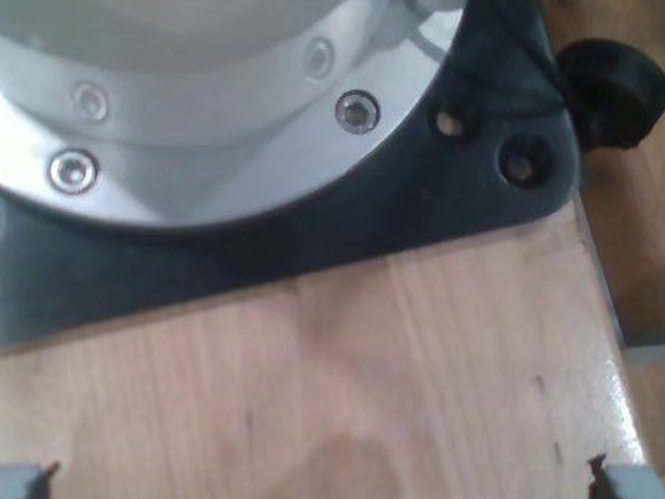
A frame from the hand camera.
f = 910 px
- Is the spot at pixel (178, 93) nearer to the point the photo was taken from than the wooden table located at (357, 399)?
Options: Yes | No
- Yes
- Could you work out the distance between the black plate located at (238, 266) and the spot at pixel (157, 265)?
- 0.6 inches
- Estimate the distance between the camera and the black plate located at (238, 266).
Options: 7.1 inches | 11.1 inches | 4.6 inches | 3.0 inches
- 7.1 inches
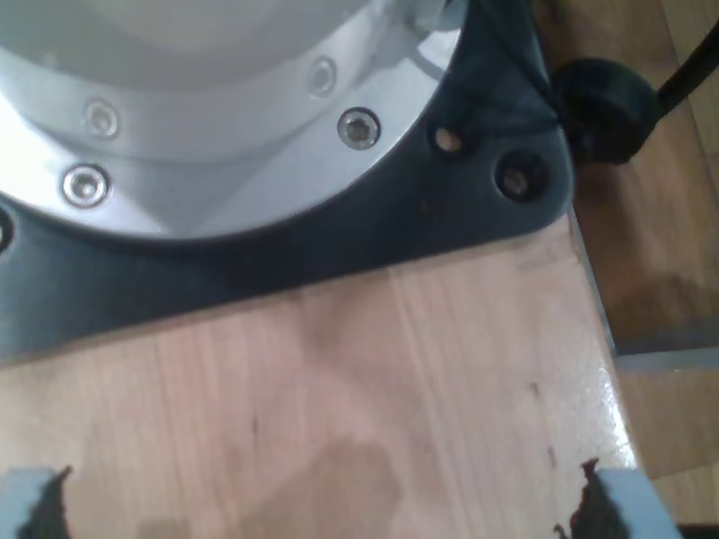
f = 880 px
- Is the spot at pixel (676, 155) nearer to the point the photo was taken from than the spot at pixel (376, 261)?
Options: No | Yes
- No
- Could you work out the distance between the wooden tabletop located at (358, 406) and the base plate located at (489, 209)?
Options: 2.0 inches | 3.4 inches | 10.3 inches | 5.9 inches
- 2.0 inches
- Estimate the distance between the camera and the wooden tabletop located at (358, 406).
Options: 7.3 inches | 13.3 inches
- 7.3 inches
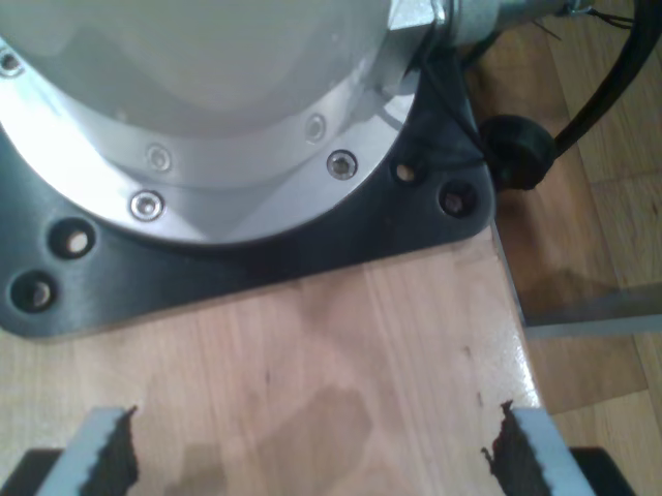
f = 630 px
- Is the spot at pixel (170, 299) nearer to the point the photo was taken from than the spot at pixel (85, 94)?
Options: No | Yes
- No
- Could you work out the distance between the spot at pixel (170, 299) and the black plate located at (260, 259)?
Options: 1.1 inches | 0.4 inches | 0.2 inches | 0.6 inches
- 1.1 inches
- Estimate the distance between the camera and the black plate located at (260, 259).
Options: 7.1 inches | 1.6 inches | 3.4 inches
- 7.1 inches
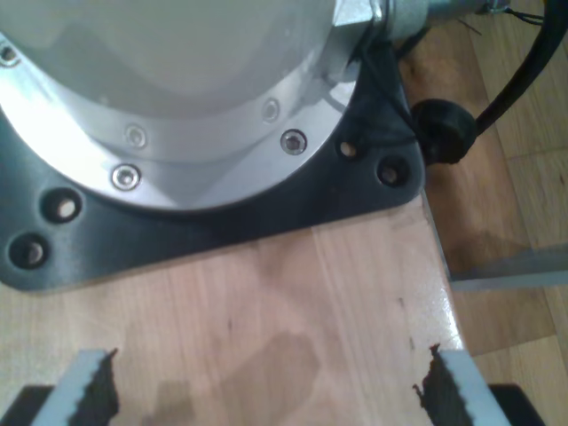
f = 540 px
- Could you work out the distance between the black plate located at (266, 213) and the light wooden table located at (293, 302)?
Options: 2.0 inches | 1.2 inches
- 1.2 inches
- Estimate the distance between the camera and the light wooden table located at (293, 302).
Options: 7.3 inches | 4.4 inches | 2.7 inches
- 7.3 inches
